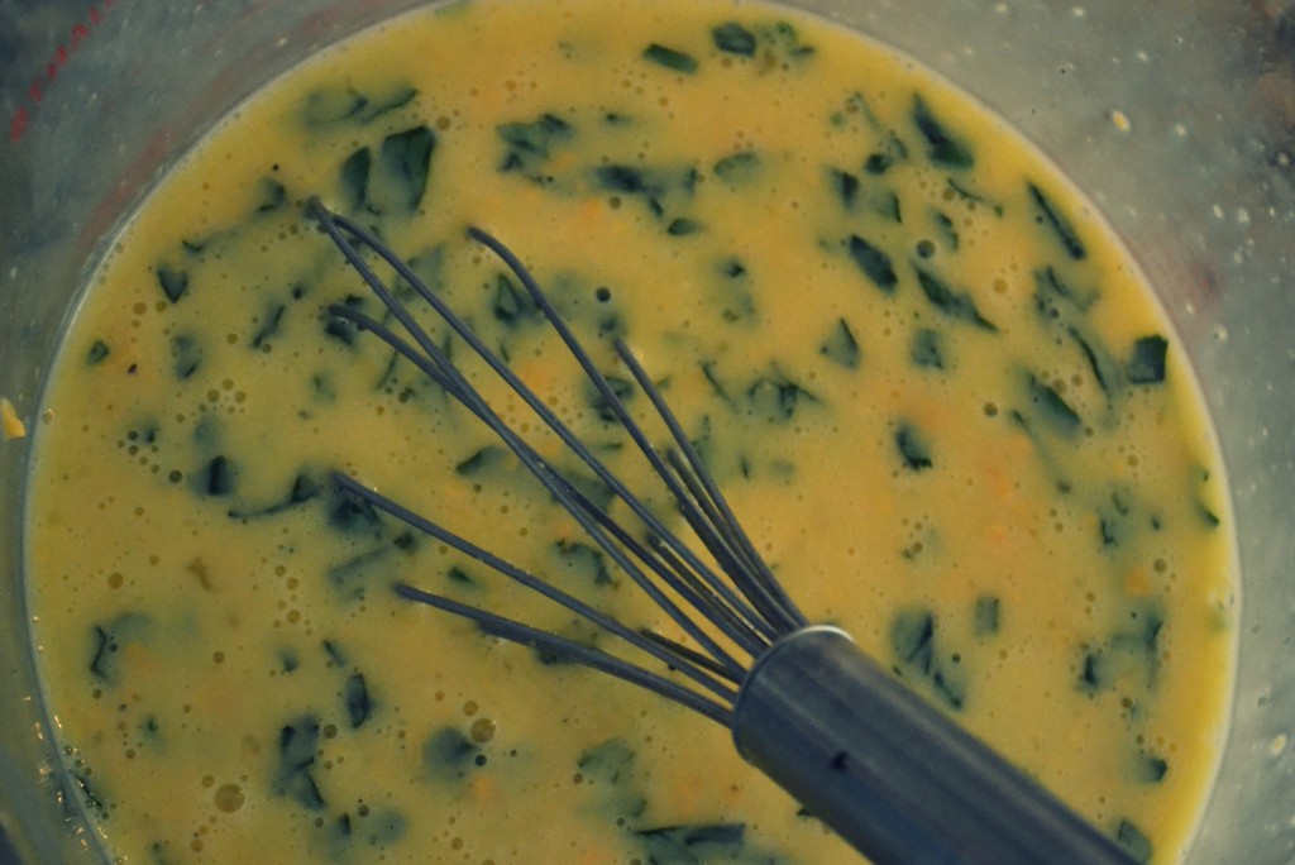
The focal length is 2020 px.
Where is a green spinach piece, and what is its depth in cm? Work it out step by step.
Position in the image: (299, 763)
Opposite edges: (299, 717), (300, 804)
Size in the image = √((300 − 299)² + (804 − 717)²) = 87 px
Real size ≈ 1.7 cm
Depth = focal length × real size / size in the image = 2020 × 1.7 / 87 = 39.5 cm
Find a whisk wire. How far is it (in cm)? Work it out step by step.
Position in the image: (541, 467)
Opposite edges: (313, 206), (755, 653)
Size in the image = √((755 − 313)² + (653 − 206)²) = 629 px
Real size ≈ 11.1 cm
Depth = focal length × real size / size in the image = 2020 × 11.1 / 629 = 35.6 cm
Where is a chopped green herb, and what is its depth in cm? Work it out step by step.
Position in the image: (353, 105)
Opposite edges: (302, 110), (417, 94)
Size in the image = √((417 − 302)² + (110 − 94)²) = 116 px
Real size ≈ 2.4 cm
Depth = focal length × real size / size in the image = 2020 × 2.4 / 116 = 41.8 cm
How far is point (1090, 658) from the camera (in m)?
0.414
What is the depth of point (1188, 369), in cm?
43.7
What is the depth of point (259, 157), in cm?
41.6
